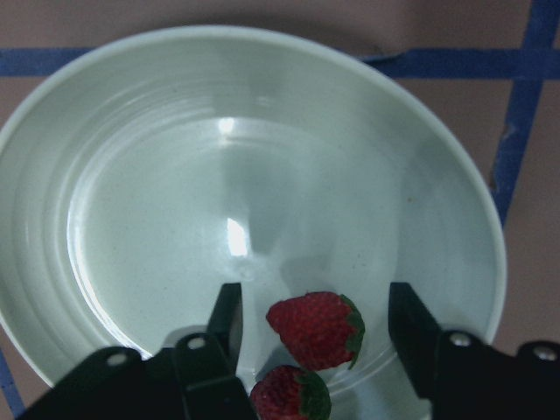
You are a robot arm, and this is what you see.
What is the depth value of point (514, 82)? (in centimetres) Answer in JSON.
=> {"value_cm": 14.0}
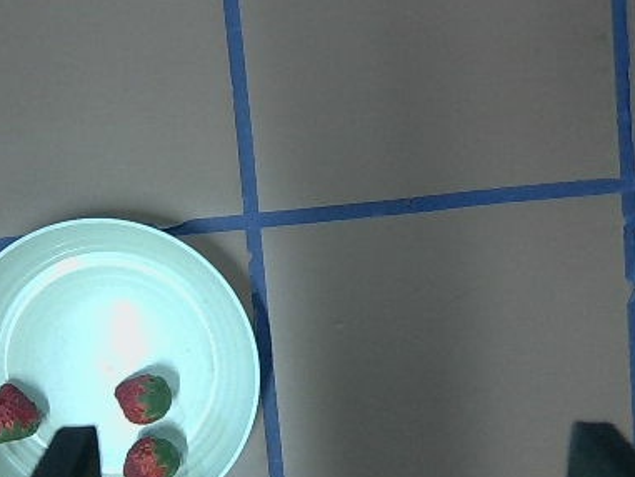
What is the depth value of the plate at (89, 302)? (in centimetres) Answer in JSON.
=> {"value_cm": 49.3}
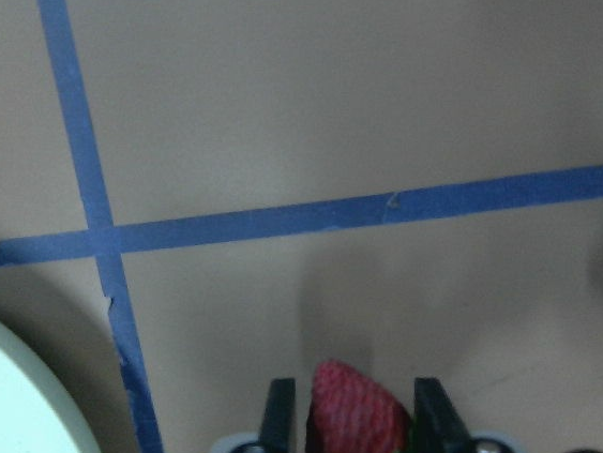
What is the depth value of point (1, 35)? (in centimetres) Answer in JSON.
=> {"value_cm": 16.6}
